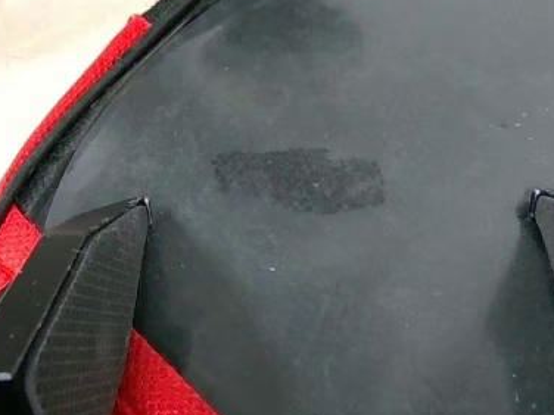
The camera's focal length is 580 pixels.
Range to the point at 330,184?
10.8 cm.
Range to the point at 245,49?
11.8 cm.
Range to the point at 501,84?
11.4 cm.
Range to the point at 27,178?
10.6 cm.
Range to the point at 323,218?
10.5 cm.
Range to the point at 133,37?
11.8 cm.
